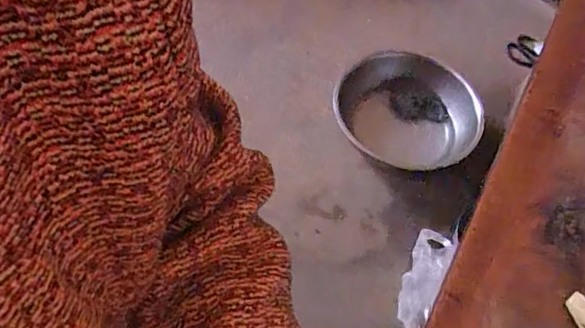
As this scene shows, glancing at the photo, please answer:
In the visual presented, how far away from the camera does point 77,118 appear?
0.645 feet

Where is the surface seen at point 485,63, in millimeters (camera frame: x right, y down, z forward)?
(592, -311, 1509)

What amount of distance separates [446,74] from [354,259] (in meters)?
0.476

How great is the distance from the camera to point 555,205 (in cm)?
38.3

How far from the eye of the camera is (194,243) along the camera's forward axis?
29.9 cm

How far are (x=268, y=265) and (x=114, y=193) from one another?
0.395ft

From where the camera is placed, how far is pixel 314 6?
4.976 ft

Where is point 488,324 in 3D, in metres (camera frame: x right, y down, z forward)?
(0.134, 0.110, 0.338)

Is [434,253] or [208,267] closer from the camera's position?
[208,267]

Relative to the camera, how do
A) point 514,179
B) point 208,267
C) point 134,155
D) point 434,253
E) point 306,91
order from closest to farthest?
point 134,155, point 208,267, point 514,179, point 434,253, point 306,91

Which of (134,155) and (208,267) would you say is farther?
(208,267)

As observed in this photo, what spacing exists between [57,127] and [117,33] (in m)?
0.042

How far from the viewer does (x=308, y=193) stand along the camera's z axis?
1.082 m

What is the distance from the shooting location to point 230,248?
0.304 metres

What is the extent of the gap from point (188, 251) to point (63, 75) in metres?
0.140

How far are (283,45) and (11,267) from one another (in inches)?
50.69

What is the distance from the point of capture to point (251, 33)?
1.481 metres

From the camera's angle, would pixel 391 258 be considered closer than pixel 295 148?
Yes

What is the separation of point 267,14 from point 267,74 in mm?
332

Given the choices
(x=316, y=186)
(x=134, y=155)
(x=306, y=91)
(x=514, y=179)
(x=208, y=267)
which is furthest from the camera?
(x=306, y=91)

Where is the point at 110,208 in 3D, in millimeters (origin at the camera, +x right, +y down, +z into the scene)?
(-79, 19, 232)

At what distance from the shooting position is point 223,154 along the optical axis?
310 millimetres

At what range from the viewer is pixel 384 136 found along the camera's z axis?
3.828 feet
